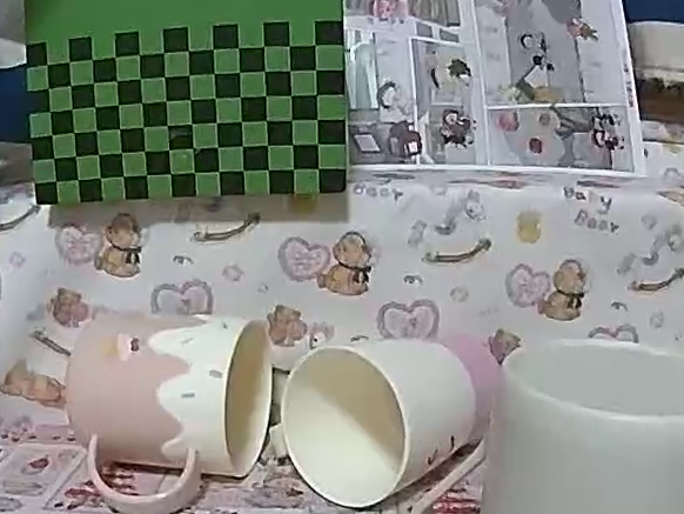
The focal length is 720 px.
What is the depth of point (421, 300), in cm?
41.5
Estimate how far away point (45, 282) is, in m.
0.415
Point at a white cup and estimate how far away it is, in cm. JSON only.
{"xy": [605, 458], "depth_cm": 16.9}
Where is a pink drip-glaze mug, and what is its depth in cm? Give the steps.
Pixel: (174, 393)
Opposite edges: (168, 318), (168, 513)
Apparent size = 513 - 318 = 195 px
Actual size ≈ 9.7 cm
Distance = focal length × actual size / apparent size = 720 × 9.7 / 195 = 35.8 cm
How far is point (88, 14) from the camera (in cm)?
34.6
